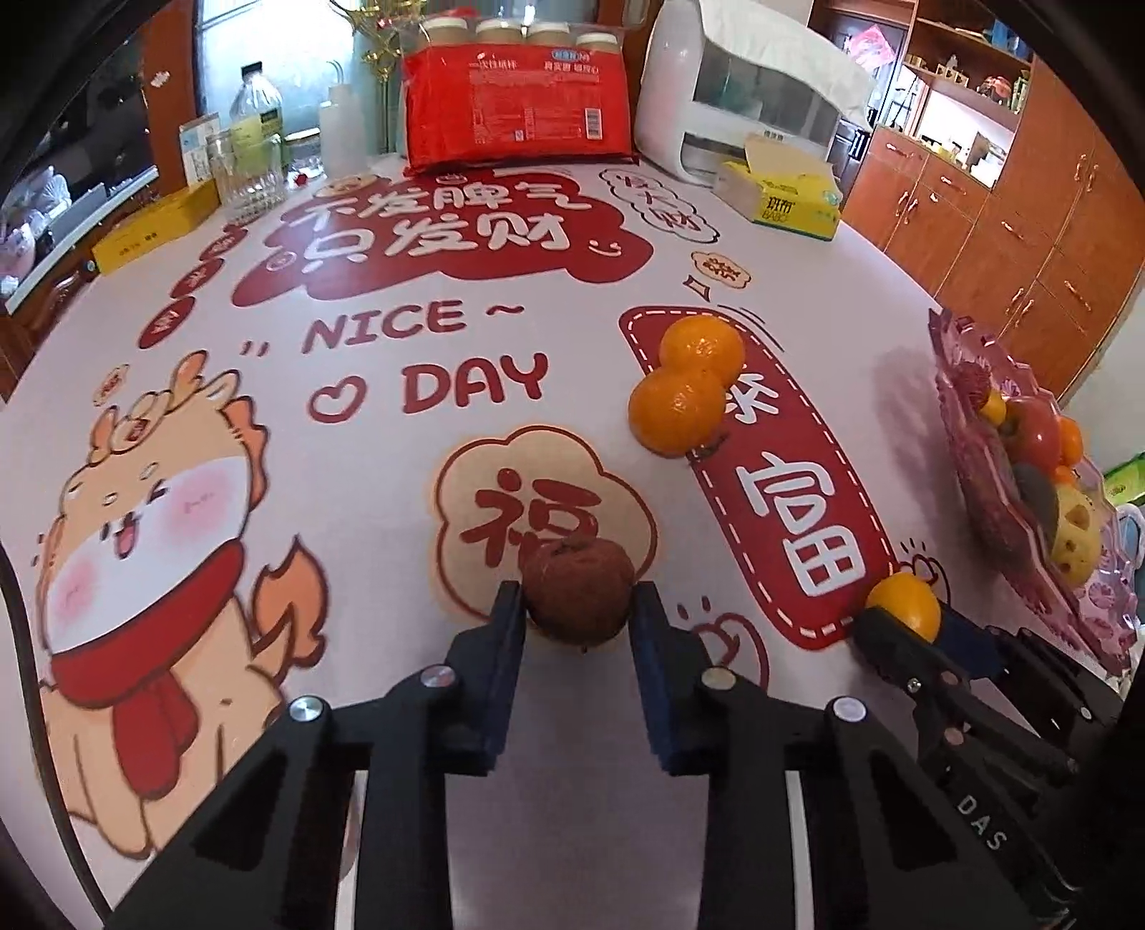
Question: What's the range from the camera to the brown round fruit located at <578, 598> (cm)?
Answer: 10.3 centimetres from the camera.

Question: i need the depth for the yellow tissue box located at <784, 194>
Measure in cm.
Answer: Close to 36.3 centimetres.

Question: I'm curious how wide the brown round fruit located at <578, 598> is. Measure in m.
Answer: Roughly 0.028 metres.

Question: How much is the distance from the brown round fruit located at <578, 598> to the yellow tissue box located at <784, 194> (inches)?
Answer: Straight line: 19.4 inches.

